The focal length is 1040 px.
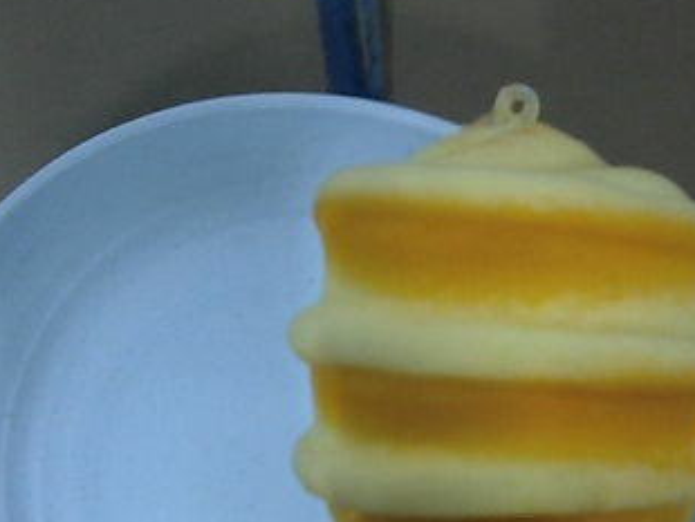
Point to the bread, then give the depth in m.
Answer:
(521, 420), 0.129 m

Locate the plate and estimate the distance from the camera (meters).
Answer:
(115,487), 0.266 meters

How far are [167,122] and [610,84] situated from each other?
0.098 meters

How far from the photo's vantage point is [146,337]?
10.21 inches

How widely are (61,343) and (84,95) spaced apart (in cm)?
6.1

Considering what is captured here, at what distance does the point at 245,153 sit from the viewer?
0.235m

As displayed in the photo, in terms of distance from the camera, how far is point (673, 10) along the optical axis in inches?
8.97

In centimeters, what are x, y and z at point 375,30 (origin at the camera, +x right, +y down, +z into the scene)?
(0.7, -5.3, 24.2)

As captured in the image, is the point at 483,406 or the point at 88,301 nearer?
the point at 483,406

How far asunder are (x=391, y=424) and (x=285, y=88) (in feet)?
0.430

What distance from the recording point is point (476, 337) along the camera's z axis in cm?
13.0

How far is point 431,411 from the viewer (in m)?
0.131

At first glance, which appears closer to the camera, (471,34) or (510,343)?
(510,343)

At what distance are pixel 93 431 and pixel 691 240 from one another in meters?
0.177

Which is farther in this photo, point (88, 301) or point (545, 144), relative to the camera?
point (88, 301)

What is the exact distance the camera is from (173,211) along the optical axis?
24.8 cm

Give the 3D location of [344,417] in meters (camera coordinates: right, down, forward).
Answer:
(0.000, 0.021, 0.138)

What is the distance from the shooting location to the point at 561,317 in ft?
0.429

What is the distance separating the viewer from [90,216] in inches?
9.63
